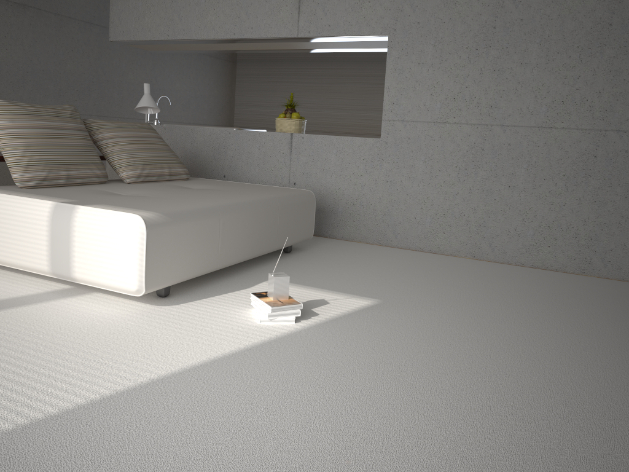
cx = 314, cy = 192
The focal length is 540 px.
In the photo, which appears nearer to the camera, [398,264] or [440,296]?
[440,296]

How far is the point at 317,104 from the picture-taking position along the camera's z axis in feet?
32.2

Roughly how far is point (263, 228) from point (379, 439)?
2296 millimetres

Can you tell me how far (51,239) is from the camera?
310 centimetres

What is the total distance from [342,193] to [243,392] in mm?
3375

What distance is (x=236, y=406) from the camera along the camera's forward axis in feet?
6.42

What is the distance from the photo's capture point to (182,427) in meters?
1.80

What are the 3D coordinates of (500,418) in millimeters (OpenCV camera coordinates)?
(683, 829, 1995)

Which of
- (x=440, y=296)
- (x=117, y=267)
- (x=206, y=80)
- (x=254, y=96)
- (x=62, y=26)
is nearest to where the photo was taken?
(x=117, y=267)

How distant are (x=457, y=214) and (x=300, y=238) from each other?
4.72ft

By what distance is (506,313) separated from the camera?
3.27 m

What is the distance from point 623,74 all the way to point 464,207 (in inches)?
63.8

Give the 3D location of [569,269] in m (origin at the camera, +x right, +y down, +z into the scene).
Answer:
(2.11, 0.64, 4.50)

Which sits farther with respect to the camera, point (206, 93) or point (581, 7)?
point (206, 93)

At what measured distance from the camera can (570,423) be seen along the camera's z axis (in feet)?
6.54

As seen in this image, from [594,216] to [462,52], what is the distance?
176 cm

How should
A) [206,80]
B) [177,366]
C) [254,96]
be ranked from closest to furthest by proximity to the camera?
[177,366], [206,80], [254,96]

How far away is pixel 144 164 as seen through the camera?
449 cm

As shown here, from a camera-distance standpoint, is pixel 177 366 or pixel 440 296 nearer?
pixel 177 366

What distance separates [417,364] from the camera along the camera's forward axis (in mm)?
2440

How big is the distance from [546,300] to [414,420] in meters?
2.07

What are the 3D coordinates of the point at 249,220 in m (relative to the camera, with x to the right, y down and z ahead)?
(-0.45, 0.19, 3.77)

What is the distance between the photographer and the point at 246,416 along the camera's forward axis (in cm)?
189
